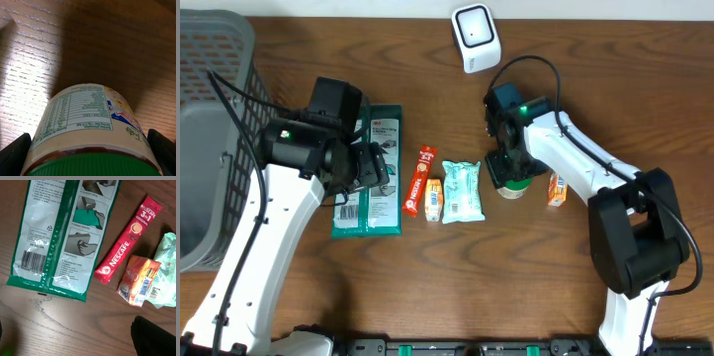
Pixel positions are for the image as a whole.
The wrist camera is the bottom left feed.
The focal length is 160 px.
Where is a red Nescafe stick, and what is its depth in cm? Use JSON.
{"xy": [128, 241], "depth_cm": 26.2}
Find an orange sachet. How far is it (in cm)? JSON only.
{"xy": [139, 280], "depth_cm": 23.4}
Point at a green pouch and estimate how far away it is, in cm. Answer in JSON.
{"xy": [59, 233], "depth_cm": 24.6}
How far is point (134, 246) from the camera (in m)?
0.274
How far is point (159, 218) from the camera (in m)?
0.266
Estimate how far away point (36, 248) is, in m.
0.252
